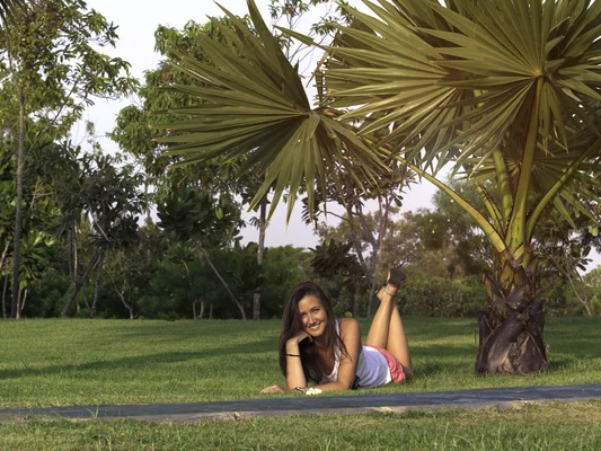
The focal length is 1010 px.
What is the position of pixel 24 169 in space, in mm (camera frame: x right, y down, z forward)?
(-8876, -1793, 32420)

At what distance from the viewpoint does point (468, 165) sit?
1303cm

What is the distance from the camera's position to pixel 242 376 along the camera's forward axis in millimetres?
10550

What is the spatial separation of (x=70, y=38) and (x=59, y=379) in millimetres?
20707

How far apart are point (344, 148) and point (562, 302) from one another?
103 feet

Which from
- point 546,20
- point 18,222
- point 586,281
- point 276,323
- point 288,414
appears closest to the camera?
point 288,414

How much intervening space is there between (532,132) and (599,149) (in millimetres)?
931

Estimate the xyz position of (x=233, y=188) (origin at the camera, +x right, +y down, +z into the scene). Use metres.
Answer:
(-2.38, -1.31, 36.01)

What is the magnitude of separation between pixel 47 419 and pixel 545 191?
26.8 ft

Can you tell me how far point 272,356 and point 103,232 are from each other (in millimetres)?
18066

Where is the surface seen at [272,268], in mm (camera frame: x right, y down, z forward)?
(-964, 1485, 34474)

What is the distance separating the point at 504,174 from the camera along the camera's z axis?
407 inches

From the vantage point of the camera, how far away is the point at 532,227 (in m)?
10.1

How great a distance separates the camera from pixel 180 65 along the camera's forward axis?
9.59m

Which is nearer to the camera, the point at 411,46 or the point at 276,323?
the point at 411,46

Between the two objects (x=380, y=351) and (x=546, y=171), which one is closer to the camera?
(x=380, y=351)

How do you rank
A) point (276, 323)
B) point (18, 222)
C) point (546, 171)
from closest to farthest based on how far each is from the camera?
1. point (546, 171)
2. point (276, 323)
3. point (18, 222)

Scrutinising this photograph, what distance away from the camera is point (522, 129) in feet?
33.8

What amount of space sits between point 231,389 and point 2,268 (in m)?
24.4

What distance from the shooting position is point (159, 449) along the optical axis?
403 cm

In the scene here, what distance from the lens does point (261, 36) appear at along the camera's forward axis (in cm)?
917

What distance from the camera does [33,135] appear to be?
3355cm
